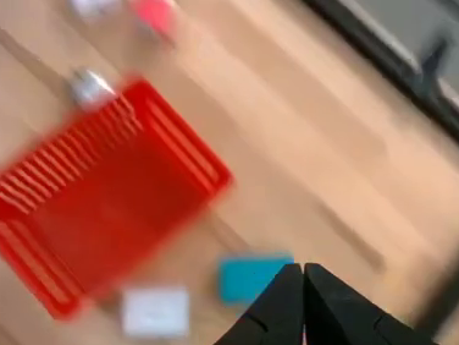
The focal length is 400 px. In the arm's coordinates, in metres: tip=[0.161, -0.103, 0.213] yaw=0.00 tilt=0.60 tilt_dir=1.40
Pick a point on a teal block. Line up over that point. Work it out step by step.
Teal block: at (248, 270)
Where the gripper would land: (254, 299)
Offset right in the image ≈ -0.006 m
Offset up in the image ≈ 0.023 m
Image right, in the arm's axes = (cos(yaw), sin(yaw)) = (cos(0.00), sin(0.00)) = (1.000, 0.000)
Image up, in the arm's axes = (-sin(yaw), cos(yaw)) = (0.000, 1.000)
Move = offset right × image right + offset up × image up = -0.006 × (1.000, 0.000) + 0.023 × (0.000, 1.000) = (-0.006, 0.023) m
New position = tip + move = (0.161, -0.103) + (-0.006, 0.023) = (0.155, -0.080) m
Length of the move = √((-0.006)² + 0.023²) = 0.024 m
Already lined up (within 0.02 m)? 0.024 ≥ 0.02, so no
